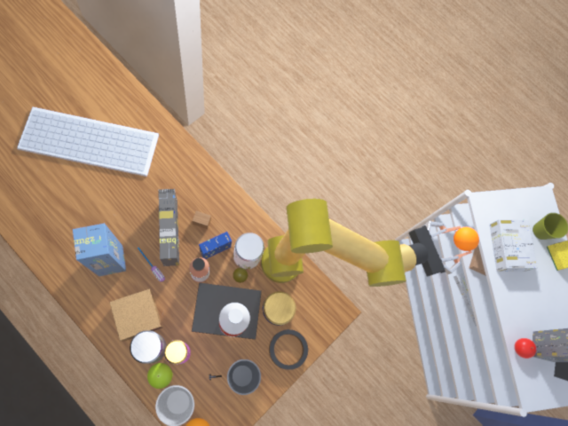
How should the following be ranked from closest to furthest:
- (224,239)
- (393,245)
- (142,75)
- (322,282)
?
1. (393,245)
2. (224,239)
3. (322,282)
4. (142,75)

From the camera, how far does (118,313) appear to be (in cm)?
116.9

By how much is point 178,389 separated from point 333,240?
0.54 metres

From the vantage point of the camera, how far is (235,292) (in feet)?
3.94

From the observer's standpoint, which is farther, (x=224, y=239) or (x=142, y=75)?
(x=142, y=75)

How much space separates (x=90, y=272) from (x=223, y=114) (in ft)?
4.45

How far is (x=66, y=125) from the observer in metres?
1.33

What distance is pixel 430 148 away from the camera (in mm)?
2516

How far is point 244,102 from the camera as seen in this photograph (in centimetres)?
245.1

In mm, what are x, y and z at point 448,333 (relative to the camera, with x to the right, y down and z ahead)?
(654, 479, 1952)

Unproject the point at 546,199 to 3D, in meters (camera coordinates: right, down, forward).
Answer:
(0.914, -0.048, 1.723)

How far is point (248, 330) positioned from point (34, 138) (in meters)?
0.79

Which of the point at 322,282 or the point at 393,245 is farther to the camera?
the point at 322,282

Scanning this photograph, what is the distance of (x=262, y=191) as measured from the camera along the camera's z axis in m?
2.33

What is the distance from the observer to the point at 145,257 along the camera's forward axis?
4.135ft

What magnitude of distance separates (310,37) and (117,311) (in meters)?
1.95

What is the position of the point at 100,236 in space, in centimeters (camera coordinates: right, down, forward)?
(-40.4, 5.2, 105.5)

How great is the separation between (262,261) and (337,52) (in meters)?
1.70

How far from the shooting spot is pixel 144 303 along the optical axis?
118.5 cm

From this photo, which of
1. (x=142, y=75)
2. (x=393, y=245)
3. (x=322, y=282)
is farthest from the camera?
(x=142, y=75)

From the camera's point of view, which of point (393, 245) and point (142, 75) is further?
point (142, 75)

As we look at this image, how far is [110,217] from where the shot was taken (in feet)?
4.23

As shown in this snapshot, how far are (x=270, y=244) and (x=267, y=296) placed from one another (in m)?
0.14
